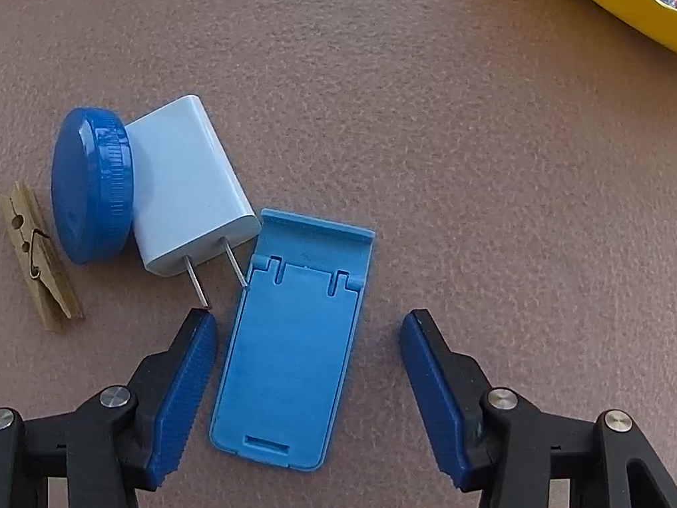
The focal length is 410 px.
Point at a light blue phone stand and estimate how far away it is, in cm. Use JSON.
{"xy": [289, 349], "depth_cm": 11.7}
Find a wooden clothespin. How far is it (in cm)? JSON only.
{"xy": [40, 262], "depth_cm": 11.8}
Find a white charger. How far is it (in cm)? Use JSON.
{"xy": [190, 182], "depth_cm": 11.4}
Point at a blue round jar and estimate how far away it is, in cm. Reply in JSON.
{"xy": [93, 186], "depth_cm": 10.0}
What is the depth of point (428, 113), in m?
0.14
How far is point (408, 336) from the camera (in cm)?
11.1
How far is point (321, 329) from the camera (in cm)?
11.9
